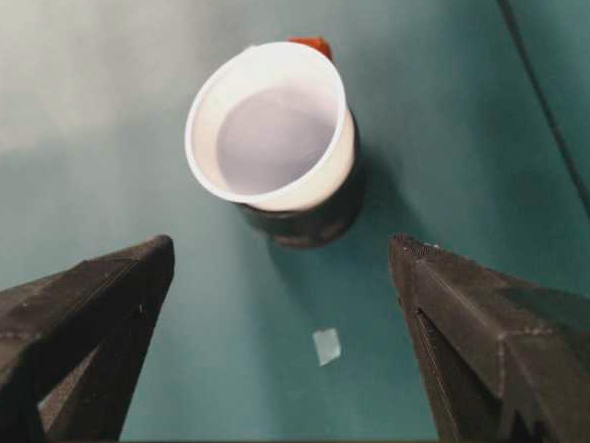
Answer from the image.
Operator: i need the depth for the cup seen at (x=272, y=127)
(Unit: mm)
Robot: 323 mm
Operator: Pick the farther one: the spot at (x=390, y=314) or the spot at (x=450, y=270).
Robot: the spot at (x=390, y=314)
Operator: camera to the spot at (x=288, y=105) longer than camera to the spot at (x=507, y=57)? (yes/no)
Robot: no
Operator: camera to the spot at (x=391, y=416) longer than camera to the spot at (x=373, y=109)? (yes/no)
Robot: no
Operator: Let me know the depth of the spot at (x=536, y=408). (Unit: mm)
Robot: 59 mm
